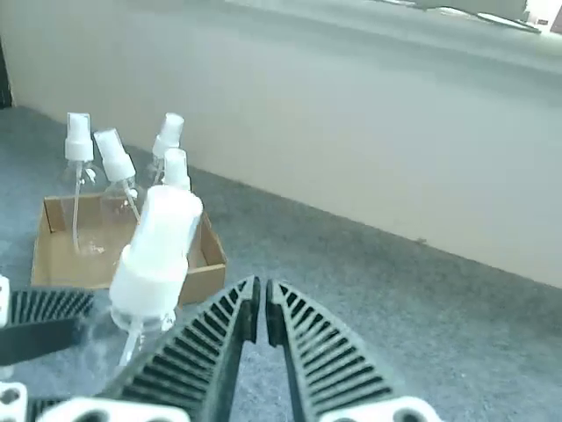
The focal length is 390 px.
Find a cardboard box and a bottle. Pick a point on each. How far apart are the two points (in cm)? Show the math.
Cardboard box: pixel (57, 265), depth ~ 38.6 cm
Bottle: pixel (82, 179), depth ~ 37.3 cm
Gap across the image ~ 8.8 cm
Depth gap = 38.6 - 37.3 = 1.3 cm
Distance = sqrt(gap across the image**2 + depth gap**2) = sqrt(8.8**2 + 1.3**2) = 8.9 cm
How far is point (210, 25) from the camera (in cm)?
50.8
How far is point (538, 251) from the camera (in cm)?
46.3
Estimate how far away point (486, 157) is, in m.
0.441
